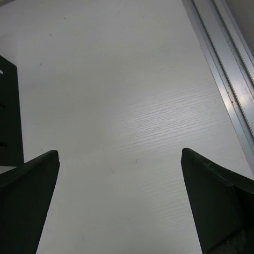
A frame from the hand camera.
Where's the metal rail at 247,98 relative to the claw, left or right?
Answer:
Right!
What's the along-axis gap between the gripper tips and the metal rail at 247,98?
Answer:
The metal rail at 247,98: 0.139 meters.
